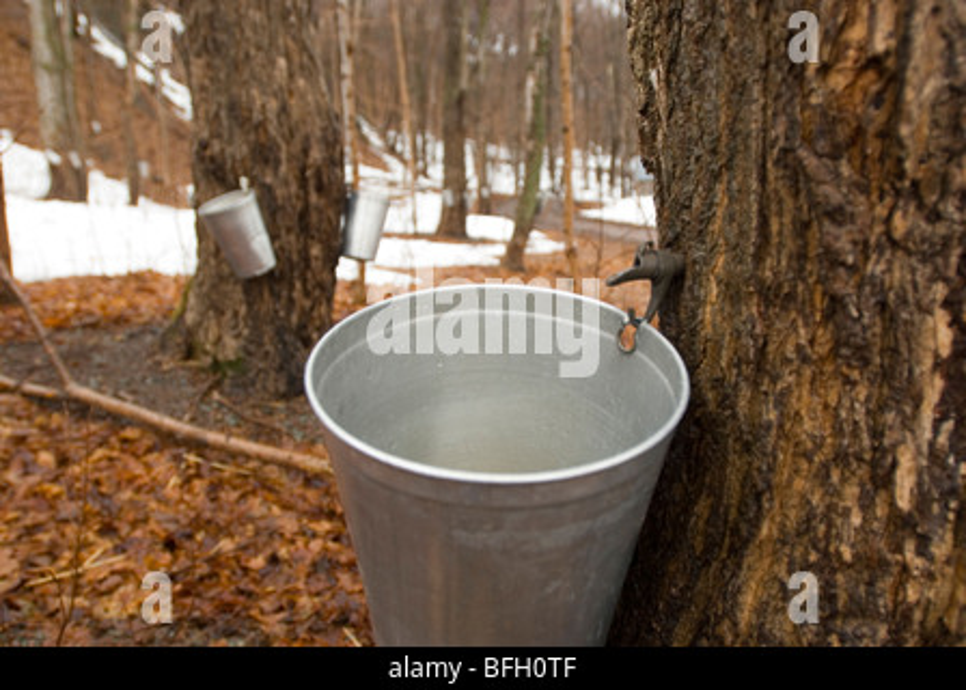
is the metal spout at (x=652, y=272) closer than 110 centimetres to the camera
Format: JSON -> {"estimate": true}
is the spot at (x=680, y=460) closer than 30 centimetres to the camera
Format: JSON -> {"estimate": false}
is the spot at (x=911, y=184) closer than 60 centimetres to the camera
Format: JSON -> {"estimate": true}
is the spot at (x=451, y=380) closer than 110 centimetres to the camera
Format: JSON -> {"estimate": true}
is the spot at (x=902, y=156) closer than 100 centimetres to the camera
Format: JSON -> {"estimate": true}
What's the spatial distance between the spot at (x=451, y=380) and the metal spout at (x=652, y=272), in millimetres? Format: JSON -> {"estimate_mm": 217}
